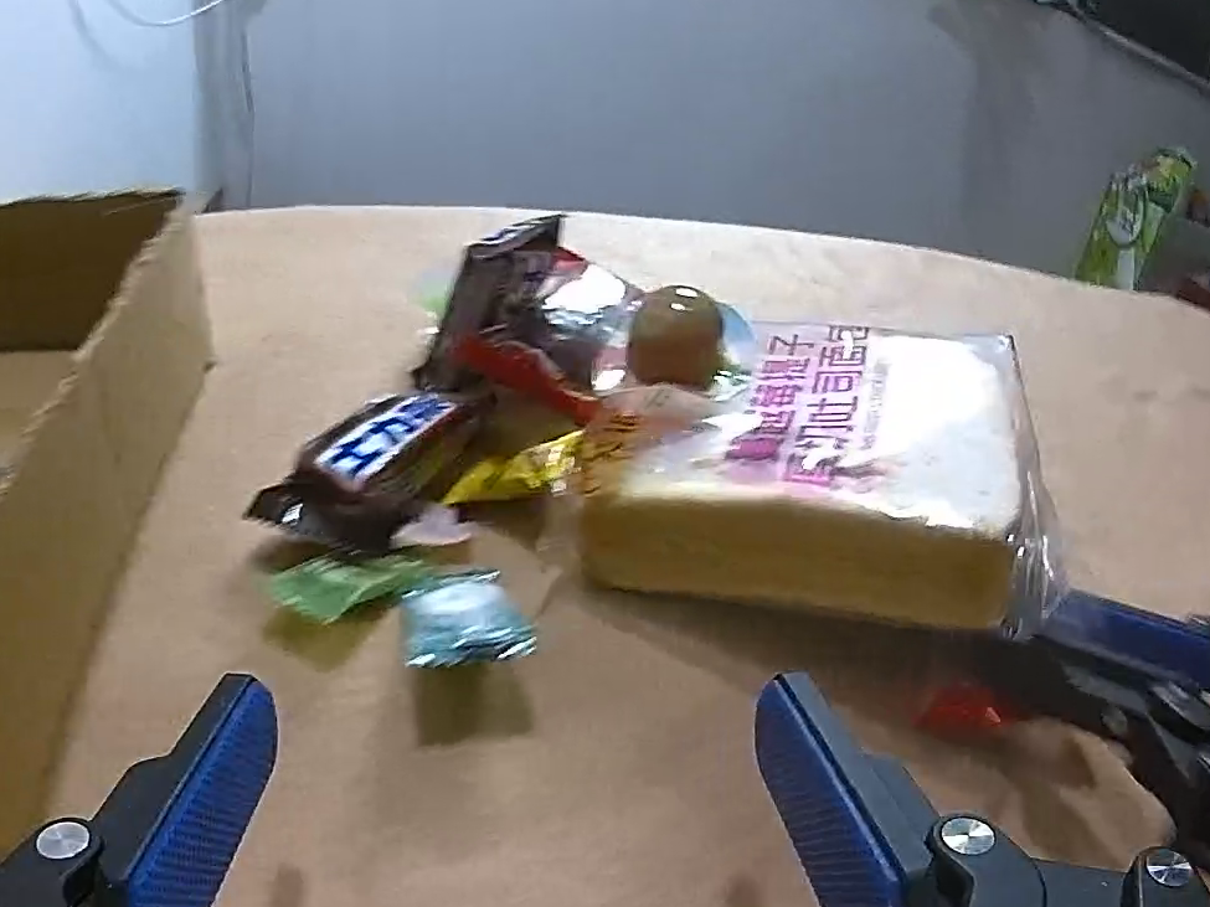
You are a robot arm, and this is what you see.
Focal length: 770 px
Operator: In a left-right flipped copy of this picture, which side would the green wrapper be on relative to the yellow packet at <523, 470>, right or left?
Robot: right
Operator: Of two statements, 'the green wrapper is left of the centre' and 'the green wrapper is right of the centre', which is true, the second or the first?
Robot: the first
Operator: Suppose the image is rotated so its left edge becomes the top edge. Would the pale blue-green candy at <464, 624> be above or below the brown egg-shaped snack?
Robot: above
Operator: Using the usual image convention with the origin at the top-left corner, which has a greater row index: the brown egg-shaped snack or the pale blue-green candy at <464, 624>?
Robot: the pale blue-green candy
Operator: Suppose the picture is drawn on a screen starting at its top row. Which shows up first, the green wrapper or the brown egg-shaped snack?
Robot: the brown egg-shaped snack
